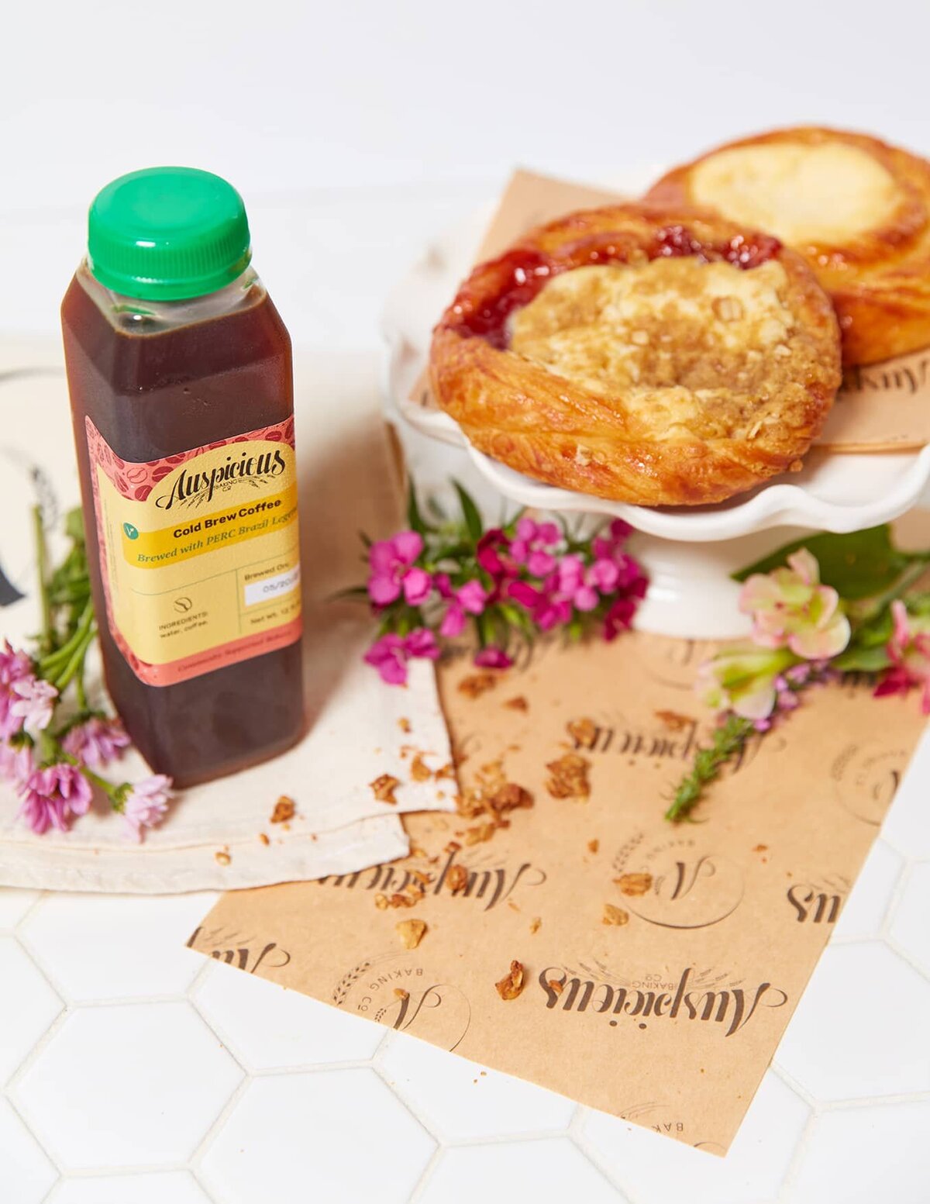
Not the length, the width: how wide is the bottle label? 2.1 inches wide.
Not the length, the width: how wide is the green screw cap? 1.5 inches wide.
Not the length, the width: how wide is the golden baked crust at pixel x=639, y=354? 4.7 inches wide.
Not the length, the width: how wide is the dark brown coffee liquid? 2.3 inches wide.
